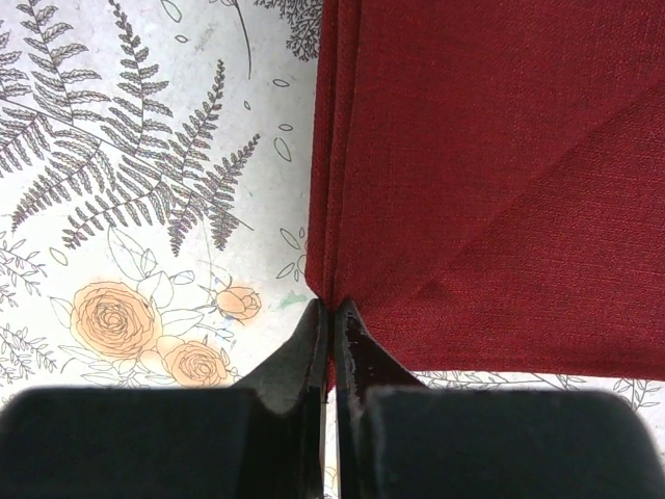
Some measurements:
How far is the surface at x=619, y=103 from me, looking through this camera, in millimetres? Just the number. 160
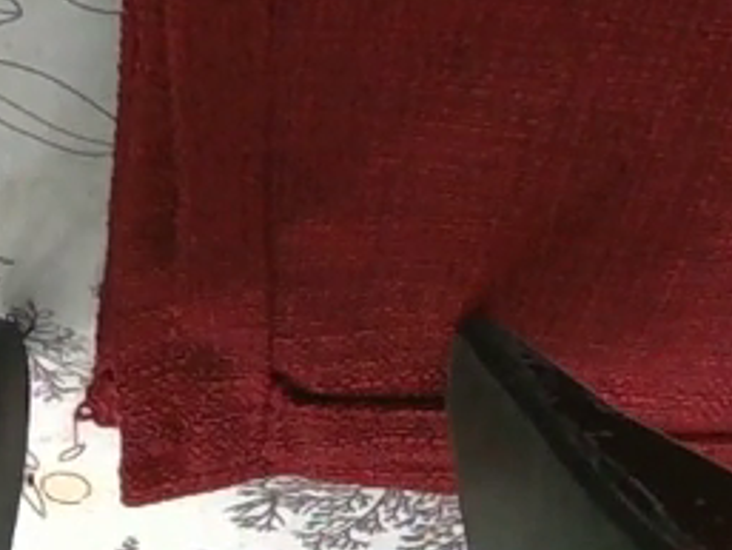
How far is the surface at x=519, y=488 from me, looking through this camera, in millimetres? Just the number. 114
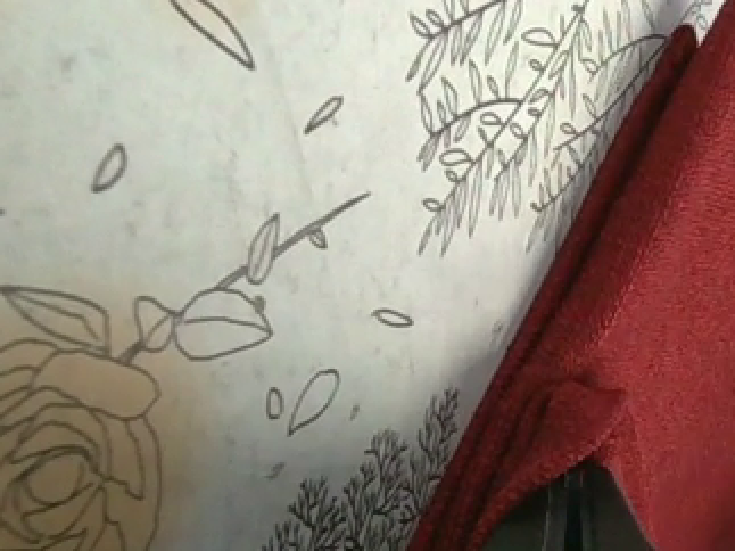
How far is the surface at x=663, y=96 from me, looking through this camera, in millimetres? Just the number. 169
